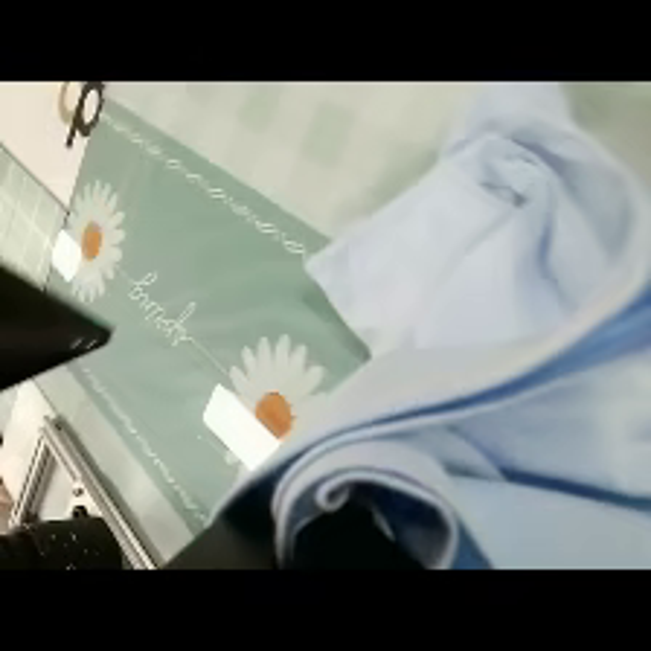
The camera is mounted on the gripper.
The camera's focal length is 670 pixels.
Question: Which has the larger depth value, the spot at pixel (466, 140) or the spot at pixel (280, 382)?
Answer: The spot at pixel (280, 382).

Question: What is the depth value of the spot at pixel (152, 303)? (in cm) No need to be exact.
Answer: Estimated at 59 cm.

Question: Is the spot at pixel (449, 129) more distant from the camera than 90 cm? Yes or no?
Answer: No.

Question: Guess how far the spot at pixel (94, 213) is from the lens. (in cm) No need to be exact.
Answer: It's 67 cm away.

